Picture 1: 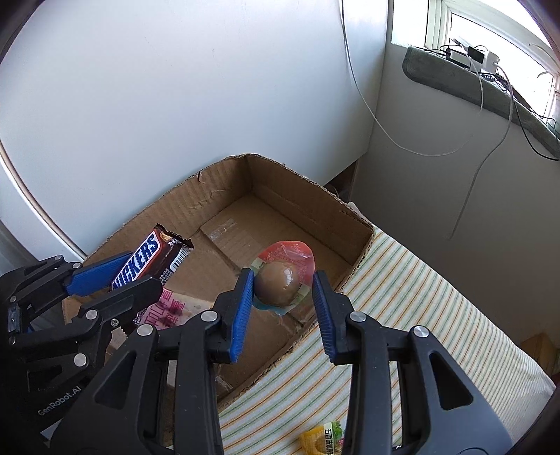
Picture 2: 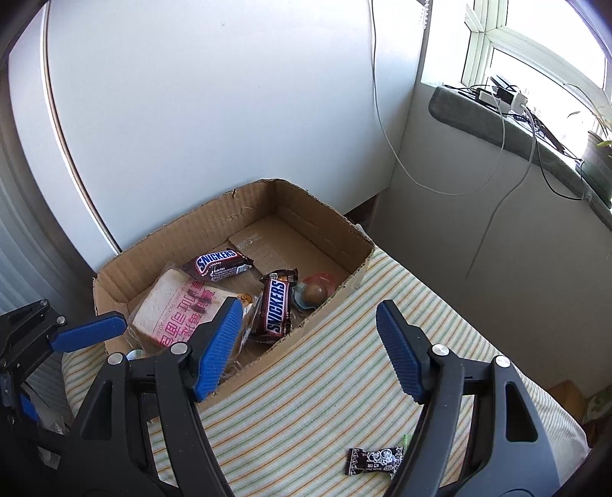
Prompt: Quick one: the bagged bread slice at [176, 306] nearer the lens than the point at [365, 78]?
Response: yep

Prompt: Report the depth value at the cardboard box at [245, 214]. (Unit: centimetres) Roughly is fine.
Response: 30 centimetres

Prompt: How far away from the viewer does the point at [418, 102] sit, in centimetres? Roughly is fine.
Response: 43 centimetres

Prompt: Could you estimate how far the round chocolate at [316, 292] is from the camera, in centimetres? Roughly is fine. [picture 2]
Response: 23 centimetres

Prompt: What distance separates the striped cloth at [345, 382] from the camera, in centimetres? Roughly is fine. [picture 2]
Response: 19 centimetres

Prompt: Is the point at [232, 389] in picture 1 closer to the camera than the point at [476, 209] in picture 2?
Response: yep

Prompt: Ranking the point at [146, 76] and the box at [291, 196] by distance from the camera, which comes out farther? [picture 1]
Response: the box at [291, 196]

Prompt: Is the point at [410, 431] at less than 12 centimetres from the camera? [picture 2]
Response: nope

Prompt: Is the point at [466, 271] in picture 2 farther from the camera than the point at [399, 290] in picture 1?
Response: yep

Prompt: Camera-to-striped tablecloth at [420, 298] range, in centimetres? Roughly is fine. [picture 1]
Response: 17 centimetres

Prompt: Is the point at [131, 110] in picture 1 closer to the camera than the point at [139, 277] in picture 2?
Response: yep

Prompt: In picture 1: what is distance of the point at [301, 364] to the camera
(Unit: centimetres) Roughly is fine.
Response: 15 centimetres

